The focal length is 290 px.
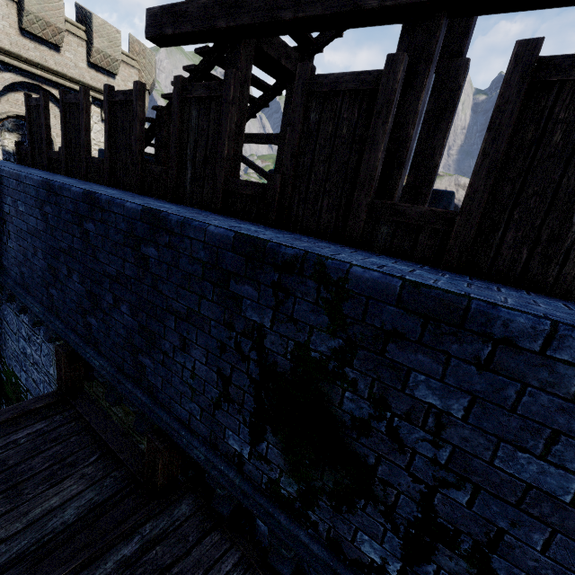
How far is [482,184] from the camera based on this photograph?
2.29 metres

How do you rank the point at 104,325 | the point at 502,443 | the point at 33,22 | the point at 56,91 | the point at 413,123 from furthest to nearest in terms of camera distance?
the point at 56,91, the point at 33,22, the point at 104,325, the point at 413,123, the point at 502,443

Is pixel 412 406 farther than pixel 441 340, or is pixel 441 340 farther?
pixel 412 406

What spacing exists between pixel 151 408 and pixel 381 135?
417 cm

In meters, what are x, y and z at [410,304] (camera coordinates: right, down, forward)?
(0.79, 0.11, 1.85)

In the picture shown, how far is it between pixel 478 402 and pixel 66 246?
18.8ft

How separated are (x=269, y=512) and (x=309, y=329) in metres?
1.95

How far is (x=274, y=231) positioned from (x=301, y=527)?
289 centimetres

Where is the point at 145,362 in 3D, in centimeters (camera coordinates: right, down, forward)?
(-190, 100, 383)

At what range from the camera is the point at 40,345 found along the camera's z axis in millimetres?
7797

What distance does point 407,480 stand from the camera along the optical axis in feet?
6.67

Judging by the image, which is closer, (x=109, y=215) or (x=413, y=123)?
(x=413, y=123)

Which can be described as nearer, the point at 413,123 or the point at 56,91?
the point at 413,123

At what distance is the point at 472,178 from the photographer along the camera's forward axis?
2320 mm

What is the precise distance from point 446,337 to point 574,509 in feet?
3.51

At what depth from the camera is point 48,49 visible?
1186 cm

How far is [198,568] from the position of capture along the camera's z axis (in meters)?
3.42

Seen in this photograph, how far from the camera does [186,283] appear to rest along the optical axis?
10.1ft

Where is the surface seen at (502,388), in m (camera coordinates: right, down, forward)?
(1.22, 0.57, 1.63)

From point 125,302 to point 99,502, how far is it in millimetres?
2801

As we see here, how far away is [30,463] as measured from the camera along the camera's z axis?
431 cm

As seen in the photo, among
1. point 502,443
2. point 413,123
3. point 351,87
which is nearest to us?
point 502,443

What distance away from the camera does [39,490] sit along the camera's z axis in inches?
157
